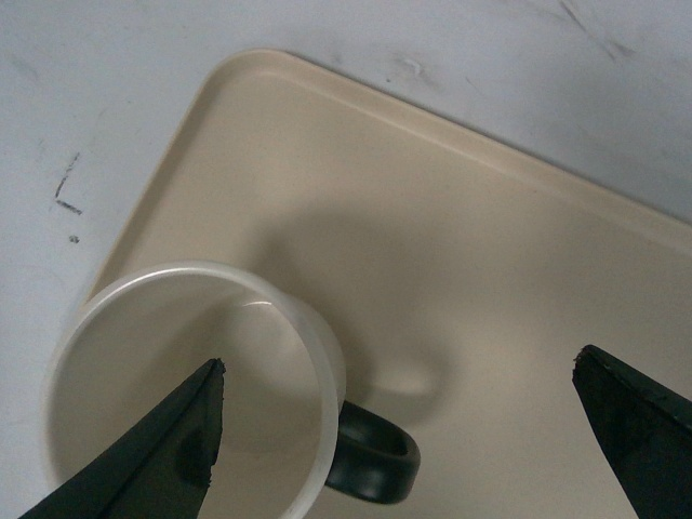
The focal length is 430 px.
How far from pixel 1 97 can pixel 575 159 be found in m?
0.322

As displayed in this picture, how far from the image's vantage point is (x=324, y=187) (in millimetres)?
228

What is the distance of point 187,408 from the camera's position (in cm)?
8.1

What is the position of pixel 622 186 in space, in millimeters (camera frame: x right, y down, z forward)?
(141, -40, 218)

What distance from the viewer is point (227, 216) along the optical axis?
0.228m

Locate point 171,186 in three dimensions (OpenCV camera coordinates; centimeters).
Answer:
(-9.4, -4.2, 23.1)

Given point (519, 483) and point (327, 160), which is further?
point (327, 160)

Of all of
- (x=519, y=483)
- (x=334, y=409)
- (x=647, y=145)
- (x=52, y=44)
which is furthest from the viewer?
(x=52, y=44)

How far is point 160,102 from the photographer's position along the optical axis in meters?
0.241

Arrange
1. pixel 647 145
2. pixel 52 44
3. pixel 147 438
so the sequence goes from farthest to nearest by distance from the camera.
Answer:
pixel 52 44 > pixel 647 145 > pixel 147 438

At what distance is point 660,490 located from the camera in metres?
0.077

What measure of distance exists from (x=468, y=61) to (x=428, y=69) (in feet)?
0.073

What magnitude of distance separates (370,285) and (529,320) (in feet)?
0.259

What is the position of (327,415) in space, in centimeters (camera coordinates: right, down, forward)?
(-0.6, 4.6, 13.1)

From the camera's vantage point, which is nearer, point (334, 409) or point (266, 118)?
point (334, 409)

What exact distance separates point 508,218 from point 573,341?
6.7 centimetres

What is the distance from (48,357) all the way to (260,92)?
179 millimetres

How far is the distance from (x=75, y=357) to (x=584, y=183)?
228mm

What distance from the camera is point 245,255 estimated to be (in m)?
0.225

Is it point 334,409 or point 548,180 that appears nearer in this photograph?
point 334,409

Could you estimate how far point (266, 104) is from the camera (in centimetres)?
23.6

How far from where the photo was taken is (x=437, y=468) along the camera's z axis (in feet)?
0.659

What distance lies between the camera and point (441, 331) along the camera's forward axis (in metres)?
0.210
